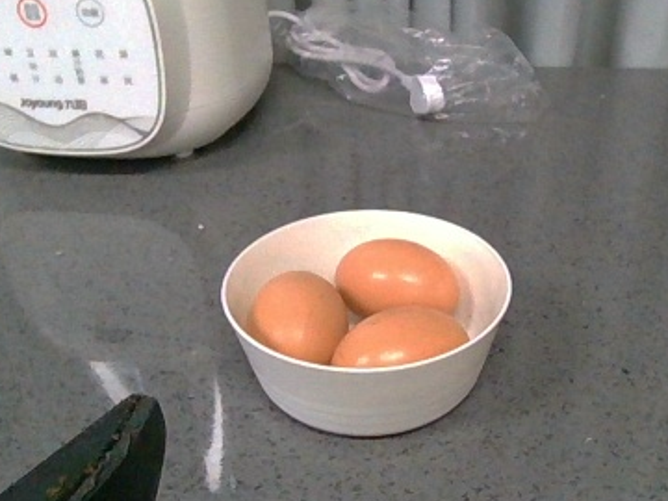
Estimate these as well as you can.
Is the white bowl at 353,394 farther from the camera than point 10,89, or is it the other way around? Reply in plain English.
Point 10,89 is the more distant one.
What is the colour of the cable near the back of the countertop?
White
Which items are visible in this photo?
Bowl, eggs, appliance, plastic bag, cable, countertop
How long would a straight line from the white bowl at 353,394 to point 398,401 be? Reply in plain English.
Around 1.7 centimeters.
Work out which of point 175,177 and point 193,403 is closer to the camera. Reply in plain English.
Point 193,403 sits closer.
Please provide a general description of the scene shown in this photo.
A round, open container holding three eggs rests on a dark, speckled countertop. Behind it are a pale appliance with a printed control panel and a clear plastic bag with a white cable. A dark object, possibly part of a gripper, is visible at the lower left edge.
